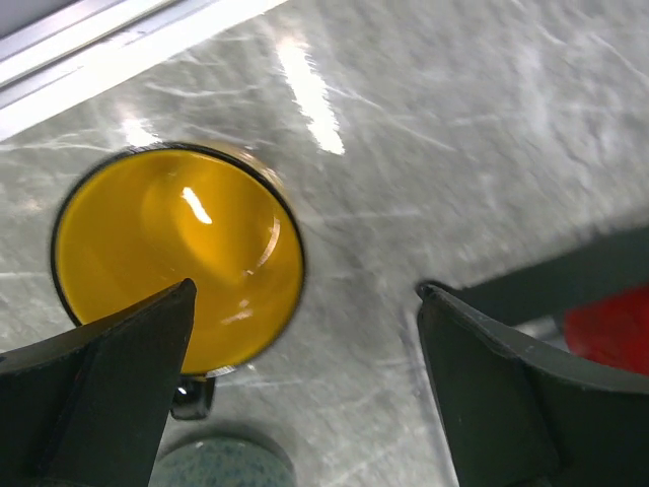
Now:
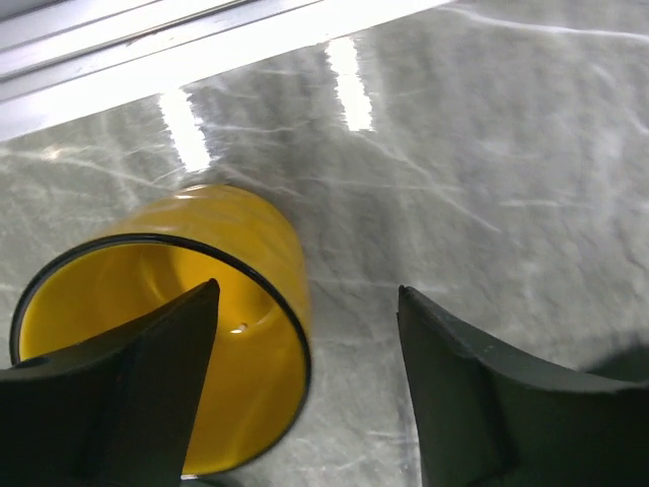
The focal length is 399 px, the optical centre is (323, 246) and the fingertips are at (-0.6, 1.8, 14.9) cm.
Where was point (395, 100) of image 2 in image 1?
[342, 47]
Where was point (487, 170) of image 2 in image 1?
[431, 96]
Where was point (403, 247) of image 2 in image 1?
[373, 177]
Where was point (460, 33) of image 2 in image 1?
out of view
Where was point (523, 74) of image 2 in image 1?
[444, 8]
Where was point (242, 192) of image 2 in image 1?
[225, 149]
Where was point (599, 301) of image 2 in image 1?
[555, 200]
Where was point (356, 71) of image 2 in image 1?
[303, 28]
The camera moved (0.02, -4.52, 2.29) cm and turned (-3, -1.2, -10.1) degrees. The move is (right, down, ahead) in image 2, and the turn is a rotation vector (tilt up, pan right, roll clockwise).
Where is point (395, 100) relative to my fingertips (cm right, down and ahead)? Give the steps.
In image 1: (342, 47)
Lens distortion: small
Corrected for the turn = (342, 47) rotated by (3, 1.2, 10.1) degrees = (389, 27)
Disparity in y = 27 - 100 = -73 px
Pixels from centre = 27 - 246 = -219 px
Depth = (focal length × move down - pixels from centre × move ahead) / disparity = (399 × (-4.52) - (-219) × 2.29) / (-73) = (-1803.48 - (-501.51)) / (-73) = -1301.97 / (-73) = 17.8 cm
Right of the camera = (x - centre x) × depth / focal length = (395 - 323) × 17.8 / 399 = 3.2 cm
Down from the camera = (y - centre y) × depth / focal length = (100 - 246) × 17.8 / 399 = -6.5 cm
From the fingertips = (right, down, depth) - fingertips = (3.2, -6.5, 17.8) - (-0.6, 1.8, 14.9) = (3.8, -8.3, 2.9) cm
Between the fingers? no
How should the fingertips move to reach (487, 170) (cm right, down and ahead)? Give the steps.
In image 1: (431, 96)
Lens distortion: small
Corrected for the turn = (431, 96) rotated by (3, 1.2, 10.1) degrees = (470, 93)
Disparity in y = 93 - 170 = -77 px
Pixels from centre = 93 - 246 = -153 px
Depth = (focal length × move down - pixels from centre × move ahead) / disparity = (399 × (-4.52) - (-153) × 2.29) / (-77) = (-1803.48 - (-350.37)) / (-77) = -1453.11 / (-77) = 18.9 cm
Right of the camera = (x - centre x) × depth / focal length = (487 - 323) × 18.9 / 399 = 7.8 cm
Down from the camera = (y - centre y) × depth / focal length = (170 - 246) × 18.9 / 399 = -3.6 cm
From the fingertips = (right, down, depth) - fingertips = (7.8, -3.6, 18.9) - (-0.6, 1.8, 14.9) = (8.4, -5.4, 4.0) cm
Between the fingers? no
